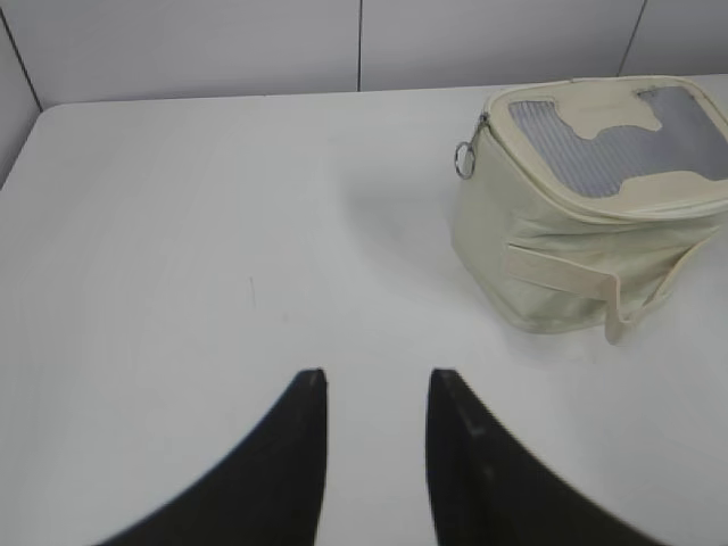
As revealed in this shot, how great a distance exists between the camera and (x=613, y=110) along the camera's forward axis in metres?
0.412

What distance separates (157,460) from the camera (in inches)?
14.23

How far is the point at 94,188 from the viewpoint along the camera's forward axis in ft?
1.810

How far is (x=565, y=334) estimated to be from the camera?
0.435 m

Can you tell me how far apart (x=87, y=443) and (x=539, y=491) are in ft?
1.214

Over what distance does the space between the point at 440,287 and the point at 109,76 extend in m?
0.466

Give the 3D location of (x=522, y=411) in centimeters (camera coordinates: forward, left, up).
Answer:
(38.9, -11.0, -10.9)

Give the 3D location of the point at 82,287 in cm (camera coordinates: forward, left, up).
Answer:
(46.2, 23.0, -2.7)

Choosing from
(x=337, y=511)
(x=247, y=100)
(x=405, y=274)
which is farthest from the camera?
(x=247, y=100)

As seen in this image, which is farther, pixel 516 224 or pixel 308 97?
pixel 308 97

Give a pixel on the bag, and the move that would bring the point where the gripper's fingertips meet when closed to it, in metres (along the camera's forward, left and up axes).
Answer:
(569,243), offset (0.252, -0.133, 0.042)

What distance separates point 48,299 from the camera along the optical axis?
45.3cm

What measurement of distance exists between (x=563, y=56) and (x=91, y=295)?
2.051ft

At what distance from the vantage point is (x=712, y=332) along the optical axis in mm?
439

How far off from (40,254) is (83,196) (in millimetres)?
78

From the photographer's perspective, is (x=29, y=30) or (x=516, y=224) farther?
(x=29, y=30)

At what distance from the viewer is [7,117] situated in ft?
1.960

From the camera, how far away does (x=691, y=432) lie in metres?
0.380
